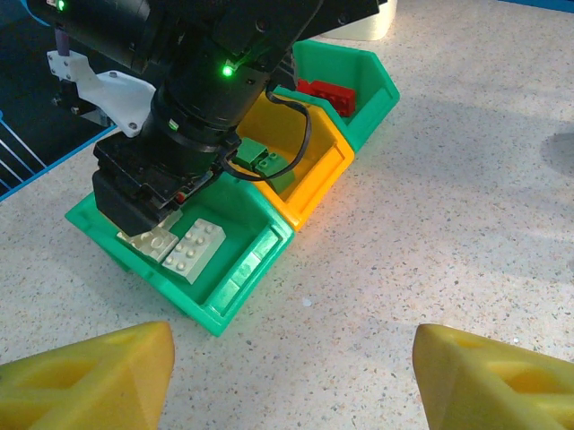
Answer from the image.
Q: In terms of distance from the camera, by what margin does the spot at pixel (369, 30) exceed the spot at pixel (346, 401)?
[A] 0.308 m
[B] 0.155 m
[C] 1.218 m
[D] 0.612 m
A: [A] 0.308 m
Q: Is the spot at pixel (472, 312) at a shallower depth than the yellow-orange bin at (316, 170)?
[A] Yes
[B] No
A: [A] Yes
Q: Okay, the spot at pixel (440, 342) versus the spot at pixel (434, 68): which one's closer to the camera?
[A] the spot at pixel (440, 342)
[B] the spot at pixel (434, 68)
A: [A] the spot at pixel (440, 342)
Q: Quick one: depth of the spot at pixel (473, 192)?
[A] 0.234 m
[B] 0.375 m
A: [B] 0.375 m
